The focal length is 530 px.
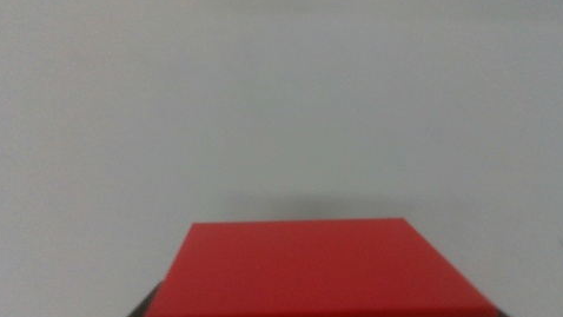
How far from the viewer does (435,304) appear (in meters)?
0.103

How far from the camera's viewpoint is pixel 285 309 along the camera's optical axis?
3.39 inches

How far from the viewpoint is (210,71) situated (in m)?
0.248

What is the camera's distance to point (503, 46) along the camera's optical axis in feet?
0.825

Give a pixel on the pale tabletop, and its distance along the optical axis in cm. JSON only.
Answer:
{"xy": [271, 109], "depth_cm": 24.8}

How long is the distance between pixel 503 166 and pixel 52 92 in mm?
211

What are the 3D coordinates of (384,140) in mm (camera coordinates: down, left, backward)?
(-8, -48, -249)

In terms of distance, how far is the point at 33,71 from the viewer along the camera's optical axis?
0.246m

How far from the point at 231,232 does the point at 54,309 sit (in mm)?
137

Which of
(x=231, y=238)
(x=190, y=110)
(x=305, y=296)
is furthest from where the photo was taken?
(x=190, y=110)

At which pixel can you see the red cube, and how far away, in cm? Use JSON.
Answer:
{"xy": [319, 303], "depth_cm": 8.9}

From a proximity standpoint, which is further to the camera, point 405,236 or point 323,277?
point 405,236

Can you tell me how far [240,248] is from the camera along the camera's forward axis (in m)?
0.133

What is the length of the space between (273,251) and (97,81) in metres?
0.154

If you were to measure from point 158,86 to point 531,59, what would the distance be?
175mm

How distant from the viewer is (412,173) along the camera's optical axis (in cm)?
24.9

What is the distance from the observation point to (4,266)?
0.245 metres

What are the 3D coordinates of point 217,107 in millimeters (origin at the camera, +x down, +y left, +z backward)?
(-23, 29, -248)

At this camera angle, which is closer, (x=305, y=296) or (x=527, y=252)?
(x=305, y=296)
